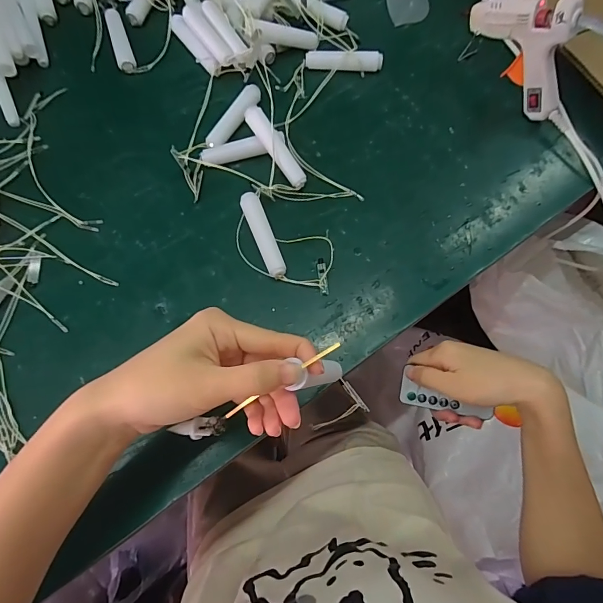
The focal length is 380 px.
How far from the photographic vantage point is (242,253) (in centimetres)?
39.2

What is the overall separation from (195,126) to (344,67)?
19.1 cm

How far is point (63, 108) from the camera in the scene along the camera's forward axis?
45.6cm

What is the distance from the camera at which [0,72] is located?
438 mm

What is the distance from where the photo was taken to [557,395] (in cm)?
29.3

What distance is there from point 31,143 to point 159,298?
22.0 centimetres

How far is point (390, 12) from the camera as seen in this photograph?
52.3 centimetres

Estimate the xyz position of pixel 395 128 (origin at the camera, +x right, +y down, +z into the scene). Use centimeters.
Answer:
(11.0, -19.9, 45.3)

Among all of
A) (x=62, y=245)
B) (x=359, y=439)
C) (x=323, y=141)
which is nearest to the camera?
(x=62, y=245)

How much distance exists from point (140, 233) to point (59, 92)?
0.692ft

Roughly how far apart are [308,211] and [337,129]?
11.6 centimetres

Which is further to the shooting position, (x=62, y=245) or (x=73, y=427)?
(x=62, y=245)

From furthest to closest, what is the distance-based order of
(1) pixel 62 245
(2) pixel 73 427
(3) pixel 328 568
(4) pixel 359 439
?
1. (4) pixel 359 439
2. (1) pixel 62 245
3. (3) pixel 328 568
4. (2) pixel 73 427

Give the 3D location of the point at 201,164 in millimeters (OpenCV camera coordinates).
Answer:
(-104, -143, 418)

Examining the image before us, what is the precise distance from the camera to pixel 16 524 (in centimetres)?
21.4

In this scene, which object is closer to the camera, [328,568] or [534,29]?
[328,568]

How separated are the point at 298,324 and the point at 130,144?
10.90 inches

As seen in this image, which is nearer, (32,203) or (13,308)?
(13,308)

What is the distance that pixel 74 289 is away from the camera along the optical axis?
37.8cm

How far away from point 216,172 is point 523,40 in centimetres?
35.6

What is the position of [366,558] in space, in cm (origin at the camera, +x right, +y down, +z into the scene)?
(6.0, 23.6, 33.7)

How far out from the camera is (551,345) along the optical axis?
0.62 meters

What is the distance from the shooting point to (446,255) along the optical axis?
1.292 feet
